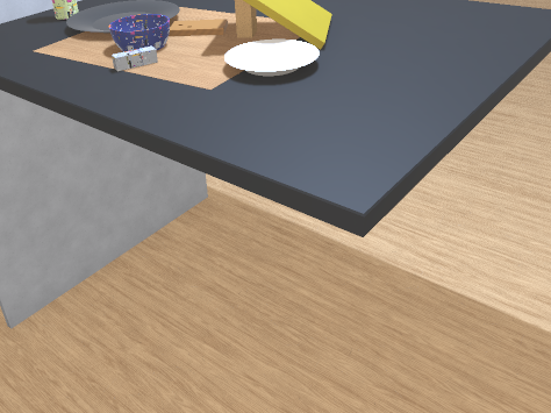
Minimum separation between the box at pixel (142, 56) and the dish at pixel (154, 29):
3 cm
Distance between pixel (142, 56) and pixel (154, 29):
7 cm
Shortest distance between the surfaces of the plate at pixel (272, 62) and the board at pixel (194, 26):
13 cm
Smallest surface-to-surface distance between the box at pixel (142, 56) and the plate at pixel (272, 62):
13 cm
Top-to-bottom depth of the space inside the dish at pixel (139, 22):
4 cm
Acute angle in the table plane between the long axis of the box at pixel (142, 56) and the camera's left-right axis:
30 deg
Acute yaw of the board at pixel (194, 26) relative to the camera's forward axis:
86 deg
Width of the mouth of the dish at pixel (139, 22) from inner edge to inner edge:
11 cm
